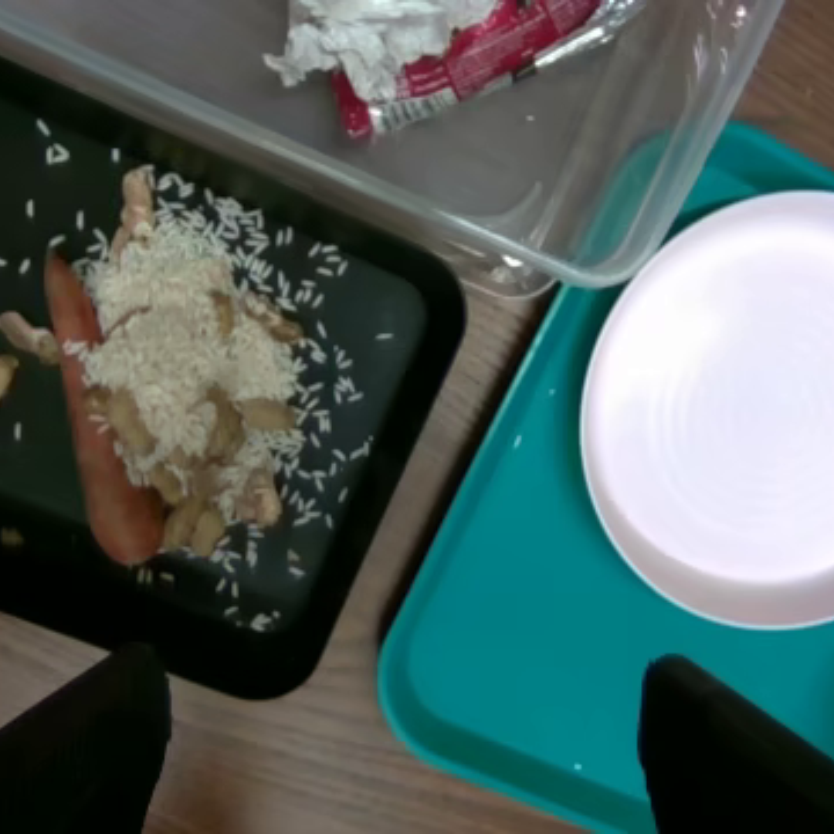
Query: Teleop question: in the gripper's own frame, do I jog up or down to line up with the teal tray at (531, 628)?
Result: Down.
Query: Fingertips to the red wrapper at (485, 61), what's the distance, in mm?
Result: Roughly 250mm.
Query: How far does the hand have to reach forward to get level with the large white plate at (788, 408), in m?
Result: Roughly 0.231m.
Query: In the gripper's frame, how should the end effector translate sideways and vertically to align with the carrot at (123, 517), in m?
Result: Left by 0.110m; down by 0.091m.
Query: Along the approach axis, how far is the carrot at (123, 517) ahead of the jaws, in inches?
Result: Roughly 6.9in.
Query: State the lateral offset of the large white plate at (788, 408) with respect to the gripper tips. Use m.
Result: Right by 0.170m.
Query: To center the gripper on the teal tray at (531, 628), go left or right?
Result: Right.
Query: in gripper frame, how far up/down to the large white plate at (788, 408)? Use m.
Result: Down by 0.070m.
